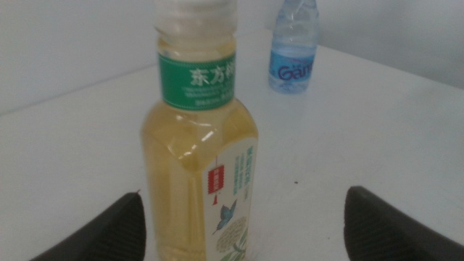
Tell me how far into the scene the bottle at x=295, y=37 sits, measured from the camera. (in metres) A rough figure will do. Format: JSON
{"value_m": 0.43}
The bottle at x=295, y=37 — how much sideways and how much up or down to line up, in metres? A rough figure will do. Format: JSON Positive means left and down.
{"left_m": -0.08, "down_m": -0.03}
